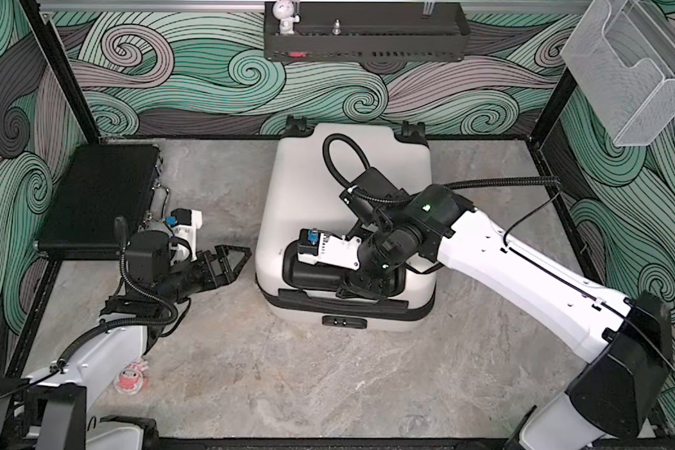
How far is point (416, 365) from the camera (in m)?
0.86
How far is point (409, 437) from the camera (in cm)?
78.4
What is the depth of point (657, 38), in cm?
83.8
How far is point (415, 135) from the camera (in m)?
0.95
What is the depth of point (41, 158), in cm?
102.9
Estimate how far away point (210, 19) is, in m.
1.03
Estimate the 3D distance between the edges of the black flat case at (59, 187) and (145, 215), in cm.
22.7
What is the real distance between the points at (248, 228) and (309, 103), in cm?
36.8
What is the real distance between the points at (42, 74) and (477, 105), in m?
1.05
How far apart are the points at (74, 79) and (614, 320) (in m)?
1.14
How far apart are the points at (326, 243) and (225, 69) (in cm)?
61.9
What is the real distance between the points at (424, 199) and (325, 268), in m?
0.19
